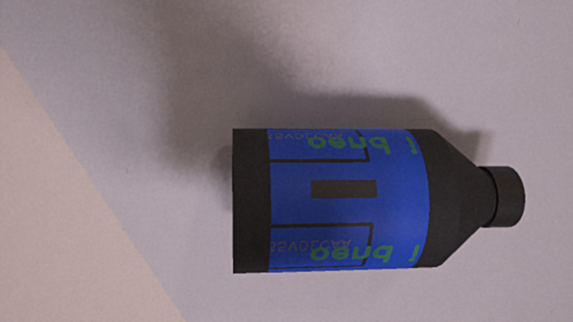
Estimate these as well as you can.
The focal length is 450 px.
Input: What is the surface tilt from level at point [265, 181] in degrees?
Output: 44°
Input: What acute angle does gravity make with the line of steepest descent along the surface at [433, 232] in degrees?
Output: 84°
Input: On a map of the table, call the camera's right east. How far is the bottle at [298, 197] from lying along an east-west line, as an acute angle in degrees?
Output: 3°
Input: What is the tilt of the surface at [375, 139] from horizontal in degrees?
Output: 83°
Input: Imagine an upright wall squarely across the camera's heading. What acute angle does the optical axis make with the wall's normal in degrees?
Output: 63°
